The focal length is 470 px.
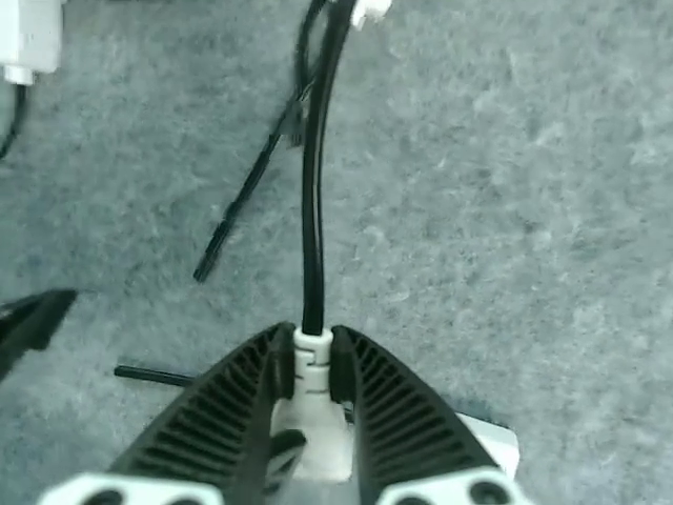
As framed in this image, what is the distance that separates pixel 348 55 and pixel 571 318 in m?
0.14

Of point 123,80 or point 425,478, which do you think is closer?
point 425,478

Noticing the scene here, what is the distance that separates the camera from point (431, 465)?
0.08 m

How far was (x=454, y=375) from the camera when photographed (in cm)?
19.9

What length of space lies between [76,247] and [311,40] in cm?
15.1

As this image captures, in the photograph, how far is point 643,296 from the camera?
185 mm

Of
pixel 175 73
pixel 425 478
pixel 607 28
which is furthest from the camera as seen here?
pixel 175 73

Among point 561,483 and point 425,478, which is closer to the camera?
point 425,478

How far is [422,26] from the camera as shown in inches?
7.90

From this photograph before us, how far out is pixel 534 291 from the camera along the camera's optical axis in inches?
7.58

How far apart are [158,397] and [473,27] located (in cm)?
21.7

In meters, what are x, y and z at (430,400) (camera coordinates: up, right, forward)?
(-0.030, 0.017, 0.098)

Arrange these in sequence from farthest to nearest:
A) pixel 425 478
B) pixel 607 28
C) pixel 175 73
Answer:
1. pixel 175 73
2. pixel 607 28
3. pixel 425 478

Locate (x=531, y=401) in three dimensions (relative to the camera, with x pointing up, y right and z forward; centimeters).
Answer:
(-6.0, 7.4, 19.4)

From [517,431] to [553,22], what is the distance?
0.17 m

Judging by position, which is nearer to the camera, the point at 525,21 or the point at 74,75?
the point at 525,21

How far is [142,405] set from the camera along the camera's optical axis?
0.23m

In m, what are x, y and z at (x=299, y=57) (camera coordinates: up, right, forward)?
(0.087, -0.022, 0.211)

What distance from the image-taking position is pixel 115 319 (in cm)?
23.1

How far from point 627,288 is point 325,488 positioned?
0.497 ft

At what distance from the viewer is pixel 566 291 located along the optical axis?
0.19 meters

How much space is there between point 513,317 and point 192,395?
14.0cm

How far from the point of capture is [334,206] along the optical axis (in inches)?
8.21
